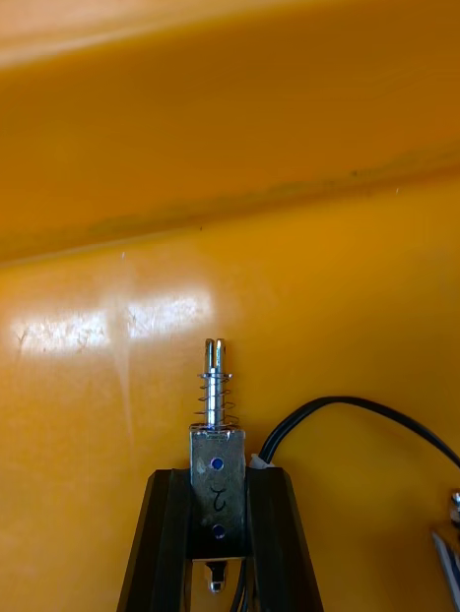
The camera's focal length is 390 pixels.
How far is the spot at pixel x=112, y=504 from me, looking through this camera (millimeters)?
Estimated at 111 mm.
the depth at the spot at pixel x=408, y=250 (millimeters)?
It's 114 mm away.
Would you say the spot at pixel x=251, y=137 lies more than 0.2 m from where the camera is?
No.
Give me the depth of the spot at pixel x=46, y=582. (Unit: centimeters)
10.9 cm.
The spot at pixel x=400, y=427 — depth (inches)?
4.3 in.
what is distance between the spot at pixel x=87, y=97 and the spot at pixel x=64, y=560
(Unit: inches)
Roughly 4.7 in in a straight line.
